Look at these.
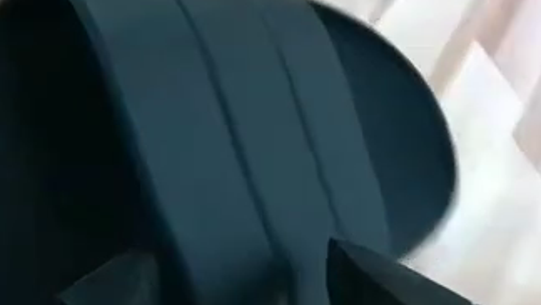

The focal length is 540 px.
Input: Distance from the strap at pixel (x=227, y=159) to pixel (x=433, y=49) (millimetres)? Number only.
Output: 161
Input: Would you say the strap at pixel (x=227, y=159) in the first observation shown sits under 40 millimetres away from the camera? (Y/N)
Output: N
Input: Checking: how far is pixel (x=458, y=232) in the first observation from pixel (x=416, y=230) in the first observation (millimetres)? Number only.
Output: 79
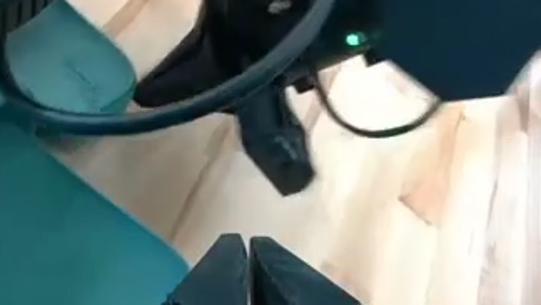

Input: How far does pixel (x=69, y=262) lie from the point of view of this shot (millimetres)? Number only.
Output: 253
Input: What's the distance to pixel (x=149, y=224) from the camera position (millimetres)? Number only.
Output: 293
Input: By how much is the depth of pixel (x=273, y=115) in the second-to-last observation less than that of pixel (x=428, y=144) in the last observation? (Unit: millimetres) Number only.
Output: 403
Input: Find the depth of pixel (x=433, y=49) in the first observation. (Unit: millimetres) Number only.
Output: 240
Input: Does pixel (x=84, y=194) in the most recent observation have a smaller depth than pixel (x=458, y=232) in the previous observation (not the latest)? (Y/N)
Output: N
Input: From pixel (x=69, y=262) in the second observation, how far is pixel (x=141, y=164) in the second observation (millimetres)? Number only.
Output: 78
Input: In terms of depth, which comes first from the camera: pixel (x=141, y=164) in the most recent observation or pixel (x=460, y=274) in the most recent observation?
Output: pixel (x=141, y=164) in the most recent observation
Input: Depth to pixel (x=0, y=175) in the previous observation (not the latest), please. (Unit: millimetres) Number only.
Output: 103
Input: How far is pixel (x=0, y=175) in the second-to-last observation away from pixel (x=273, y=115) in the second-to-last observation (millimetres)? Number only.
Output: 57
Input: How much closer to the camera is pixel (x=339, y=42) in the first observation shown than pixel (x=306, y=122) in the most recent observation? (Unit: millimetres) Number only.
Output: 284
